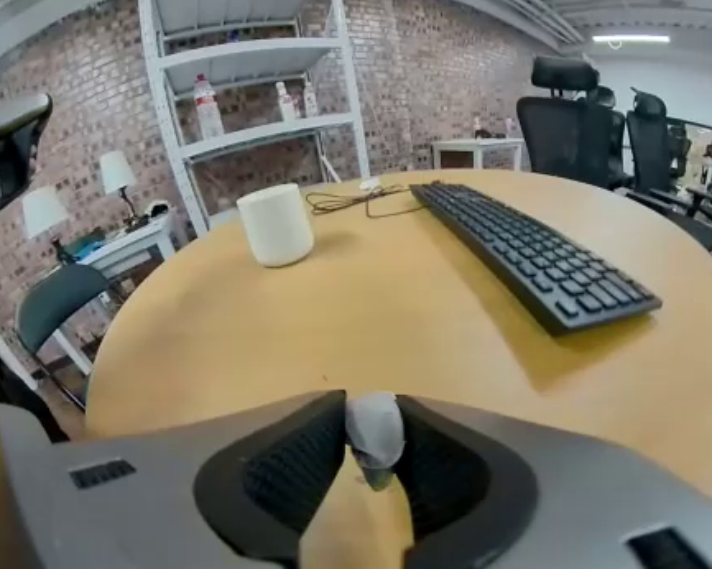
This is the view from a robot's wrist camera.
- how far away is the cup @ (x=277, y=226) from the camera in this shot
Use centimetres. Tell me briefly.
- Roughly 29 centimetres from the viewpoint.
- What is the direct line distance between the surface at (x=502, y=165) and the cup @ (x=277, y=226)? Use centimetres. Tell me briefly.
- They're about 327 centimetres apart.
- Estimate how far from the lens the surface at (x=502, y=165) is. Use centimetres. Tell me briefly.
- The camera is 257 centimetres from the surface at (x=502, y=165).
- If you measured straight from the surface at (x=471, y=137) to the surface at (x=181, y=203) with a ruler, what would you get? Use centimetres. Tell me briefly.
- About 272 centimetres apart.
- Which is the more faraway one, the surface at (x=181, y=203) or the surface at (x=512, y=129)? Tell me briefly.
- It would be the surface at (x=512, y=129).
- what is distance of the surface at (x=471, y=137) to the camera
Use centimetres. Tell me briefly.
- About 225 centimetres from the camera.
- Which object, the surface at (x=523, y=362) or the surface at (x=234, y=125), has more distance to the camera? Tell me briefly.
- It's the surface at (x=234, y=125).
- So how far away from us is the surface at (x=282, y=125) in this picture? Use centimetres. Tell me briefly.
- The surface at (x=282, y=125) sits about 102 centimetres away.
